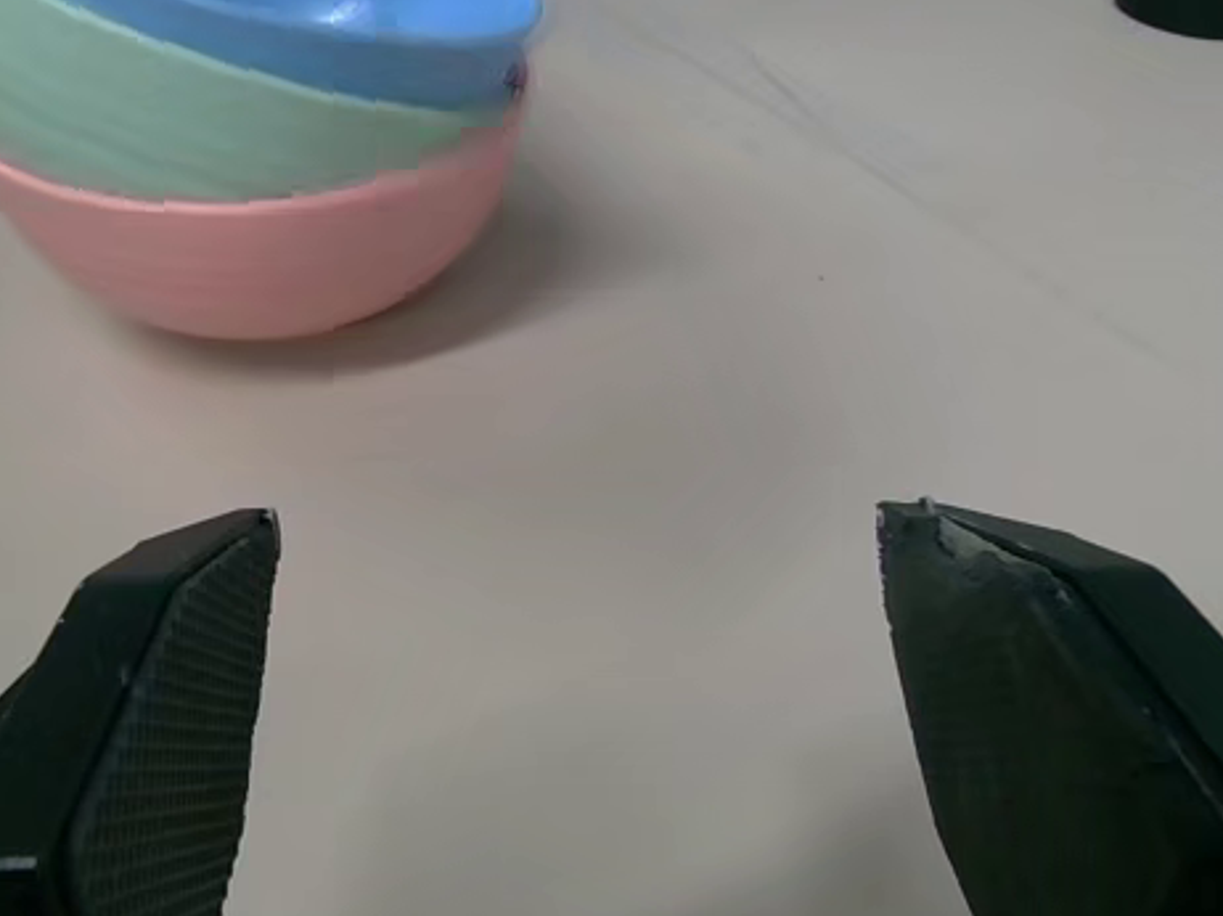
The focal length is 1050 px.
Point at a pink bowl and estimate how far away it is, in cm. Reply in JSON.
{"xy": [242, 239], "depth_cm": 20.2}
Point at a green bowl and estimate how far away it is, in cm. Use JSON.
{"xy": [133, 93], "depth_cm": 18.5}
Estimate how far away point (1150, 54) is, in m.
0.42
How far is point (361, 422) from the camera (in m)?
0.24
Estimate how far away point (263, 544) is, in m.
0.10
